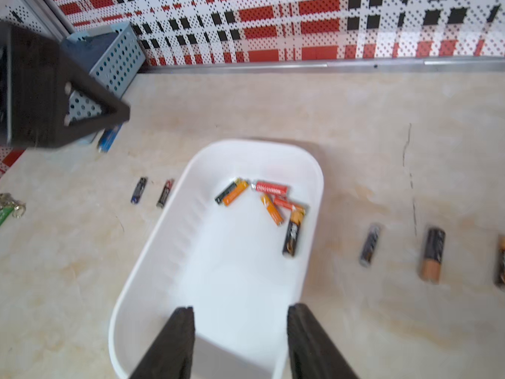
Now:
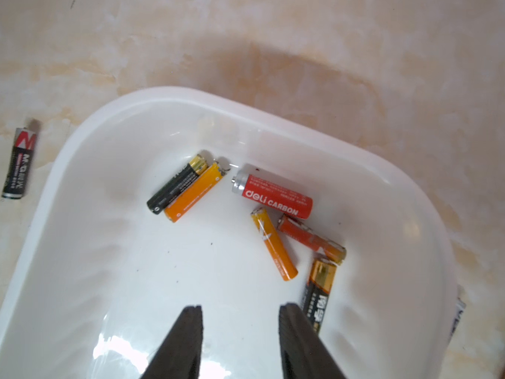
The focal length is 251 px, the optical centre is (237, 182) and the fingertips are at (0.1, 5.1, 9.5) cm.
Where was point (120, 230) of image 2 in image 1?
[202, 211]
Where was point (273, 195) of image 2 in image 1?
[270, 187]
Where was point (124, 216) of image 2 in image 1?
[205, 205]
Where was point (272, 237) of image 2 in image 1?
[270, 205]
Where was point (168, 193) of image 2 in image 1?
[224, 195]
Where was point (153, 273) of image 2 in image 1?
[215, 230]
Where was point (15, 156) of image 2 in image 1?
[164, 190]
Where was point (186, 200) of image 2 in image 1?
[232, 196]
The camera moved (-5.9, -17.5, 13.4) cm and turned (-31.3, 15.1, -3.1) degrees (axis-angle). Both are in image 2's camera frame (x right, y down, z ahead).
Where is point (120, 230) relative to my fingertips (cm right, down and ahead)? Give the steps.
In image 1: (202, 211)
Lens distortion: small
With the camera's turn undone = (202, 211) rotated by (31.3, -15.1, 3.1) degrees = (123, 57)
Parallax in y = 57 - 230 = -173 px
Pixels from centre = 57 - 182 = -125 px
Depth = (focal length × move down - pixels from centre × move ahead) / parallax = (251 × (-17.5) - (-125) × 13.4) / (-173) = (-4392.5 - (-1675)) / (-173) = -2717.5 / (-173) = 15.7 cm
Right of the camera ≈ -7.3 cm
Down from the camera ≈ 2.8 cm
Offset = (right, down, depth) - fingertips = (-7.3, 2.8, 15.7) - (0.1, 5.1, 9.5) = (-7.4, -2.3, 6.2) cm
Would closing now pinch that exact spot? no
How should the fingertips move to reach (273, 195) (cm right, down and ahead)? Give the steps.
In image 1: (270, 187)
Lens distortion: small
With the camera's turn undone = (270, 187) rotated by (31.3, -15.1, 3.1) degrees = (205, 36)
Parallax in y = 36 - 195 = -159 px
Pixels from centre = 36 - 182 = -146 px
Depth = (focal length × move down - pixels from centre × move ahead) / parallax = (251 × (-17.5) - (-146) × 13.4) / (-159) = (-4392.5 - (-1956.4)) / (-159) = -2436.1 / (-159) = 15.3 cm
Right of the camera = (x - centre x) × depth / focal length = (273 - 237) × 15.3 / 251 = 2.2 cm
Down from the camera = (y - centre y) × depth / focal length = (195 - 182) × 15.3 / 251 = 0.8 cm
Offset = (right, down, depth) - fingertips = (2.2, 0.8, 15.3) - (0.1, 5.1, 9.5) = (2.1, -4.3, 5.8) cm
Would closing now pinch that exact spot? no
